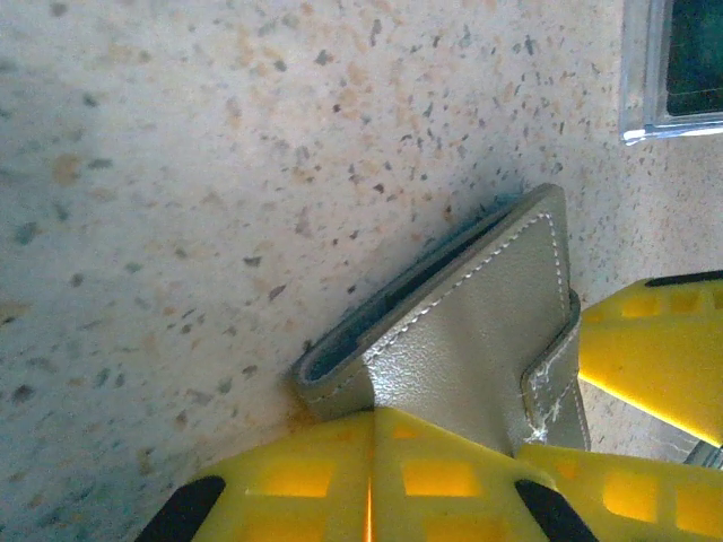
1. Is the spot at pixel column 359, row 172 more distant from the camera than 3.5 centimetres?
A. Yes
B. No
A.
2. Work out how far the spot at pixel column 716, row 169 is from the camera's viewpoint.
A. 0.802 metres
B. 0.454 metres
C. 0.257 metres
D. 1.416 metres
C.
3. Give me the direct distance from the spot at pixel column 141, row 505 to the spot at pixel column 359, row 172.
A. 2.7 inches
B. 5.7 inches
A.
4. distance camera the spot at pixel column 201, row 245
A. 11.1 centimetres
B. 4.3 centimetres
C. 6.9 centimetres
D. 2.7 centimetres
C.
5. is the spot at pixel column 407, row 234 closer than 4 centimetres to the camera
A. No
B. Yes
A.
